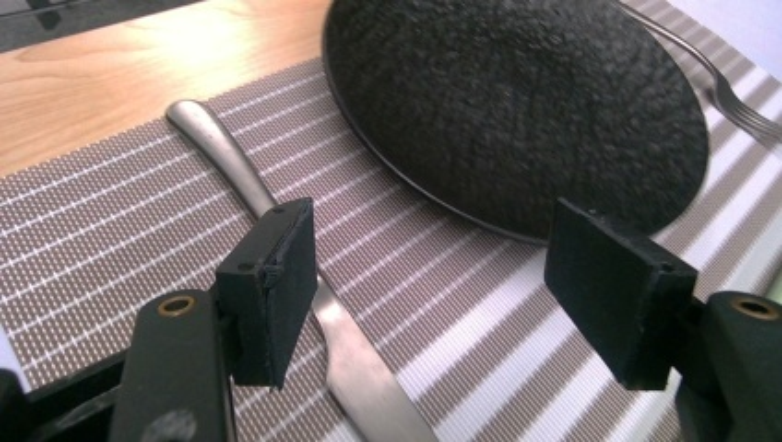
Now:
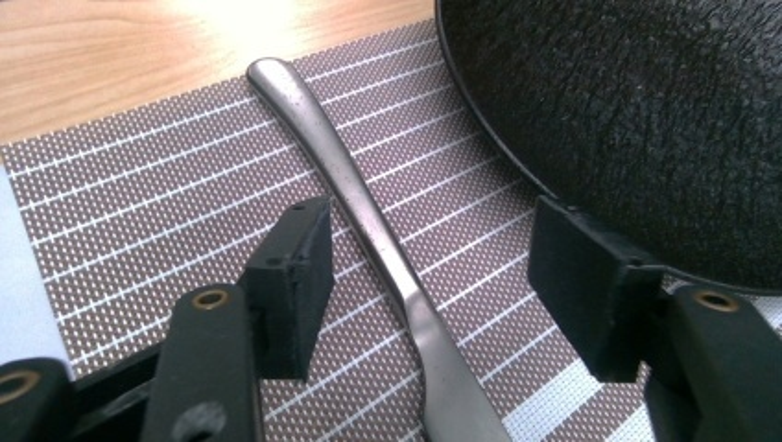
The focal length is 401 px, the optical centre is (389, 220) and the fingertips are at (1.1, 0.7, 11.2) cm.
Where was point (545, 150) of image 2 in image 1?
[420, 154]
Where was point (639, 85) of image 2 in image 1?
[507, 92]
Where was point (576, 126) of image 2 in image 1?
[451, 131]
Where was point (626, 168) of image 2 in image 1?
[493, 161]
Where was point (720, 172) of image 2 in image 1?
[573, 156]
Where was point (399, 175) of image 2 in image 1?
[300, 188]
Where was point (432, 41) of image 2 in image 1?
[321, 75]
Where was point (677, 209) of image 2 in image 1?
[535, 190]
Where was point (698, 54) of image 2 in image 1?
[557, 62]
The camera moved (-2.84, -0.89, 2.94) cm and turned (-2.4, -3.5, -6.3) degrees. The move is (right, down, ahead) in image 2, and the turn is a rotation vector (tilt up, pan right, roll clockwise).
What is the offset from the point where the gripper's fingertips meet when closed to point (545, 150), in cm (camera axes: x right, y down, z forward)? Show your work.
Same point in image 1: (420, 154)
Lens distortion: small
With the camera's turn undone = (420, 154) rotated by (2.4, 3.5, 6.3) degrees = (453, 141)
Disparity in x = 453 - 545 = -92 px
Pixels from centre = 453 - 389 = 64 px
Depth = (focal length × move right - pixels from centre × move ahead) / disparity = (401 × (-2.84) - 64 × 2.94) / (-92) = (-1138.84 - 188.16) / (-92) = -1327 / (-92) = 14.4 cm
Right of the camera = (x - centre x) × depth / focal length = (545 - 389) × 14.4 / 401 = 5.6 cm
Down from the camera = (y - centre y) × depth / focal length = (150 - 220) × 14.4 / 401 = -2.5 cm
Offset = (right, down, depth) - fingertips = (5.6, -2.5, 14.4) - (1.1, 0.7, 11.2) = (4.5, -3.2, 3.2) cm
Between the fingers? no
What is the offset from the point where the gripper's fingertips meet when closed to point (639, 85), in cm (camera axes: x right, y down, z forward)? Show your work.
Same point in image 1: (507, 92)
Lens distortion: small
With the camera's turn undone = (507, 92) rotated by (2.4, 3.5, 6.3) degrees = (551, 86)
Disparity in x = 551 - 639 = -88 px
Pixels from centre = 551 - 389 = 162 px
Depth = (focal length × move right - pixels from centre × move ahead) / disparity = (401 × (-2.84) - 162 × 2.94) / (-88) = (-1138.84 - 476.28) / (-88) = -1615.12 / (-88) = 18.4 cm
Right of the camera ≈ 11.6 cm
Down from the camera ≈ -6.3 cm
Offset = (right, down, depth) - fingertips = (11.6, -6.3, 18.4) - (1.1, 0.7, 11.2) = (10.5, -7.0, 7.2) cm
Between the fingers? no
